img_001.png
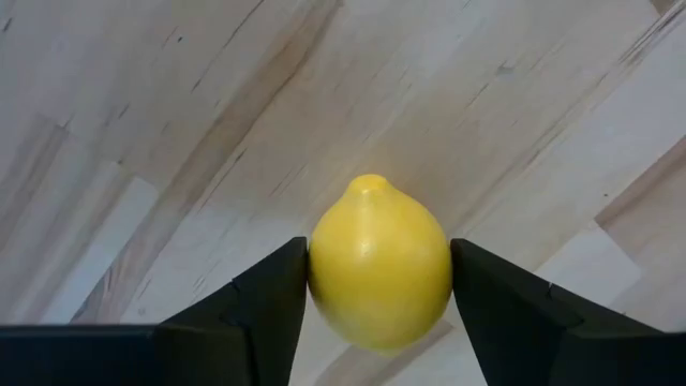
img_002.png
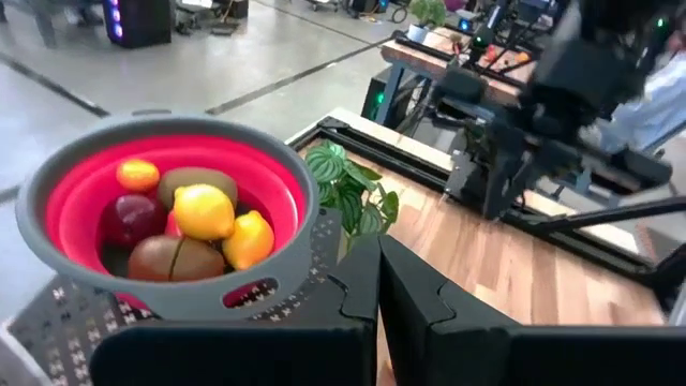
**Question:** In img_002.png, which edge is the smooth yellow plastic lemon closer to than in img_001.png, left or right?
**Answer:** left

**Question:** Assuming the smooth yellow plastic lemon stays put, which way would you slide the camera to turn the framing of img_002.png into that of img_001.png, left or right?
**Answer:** left

